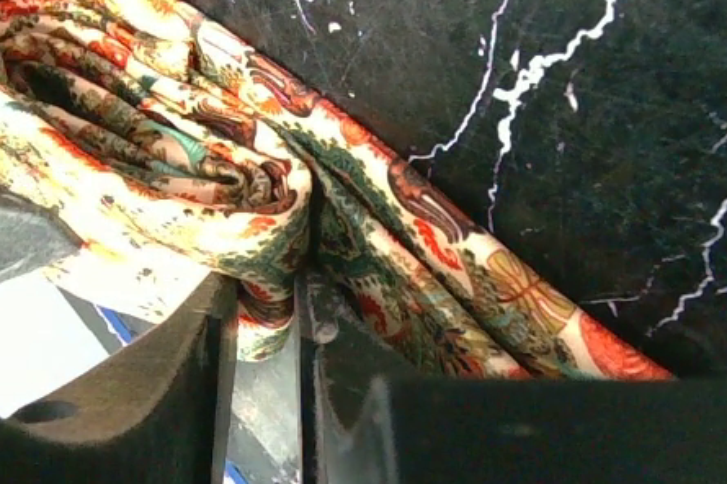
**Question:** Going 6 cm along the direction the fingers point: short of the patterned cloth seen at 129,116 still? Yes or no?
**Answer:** no

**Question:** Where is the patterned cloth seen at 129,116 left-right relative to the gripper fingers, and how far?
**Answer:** left by 2.7 cm

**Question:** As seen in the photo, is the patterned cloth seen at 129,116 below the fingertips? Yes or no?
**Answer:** no

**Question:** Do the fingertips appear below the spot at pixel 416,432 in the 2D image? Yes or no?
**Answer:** no

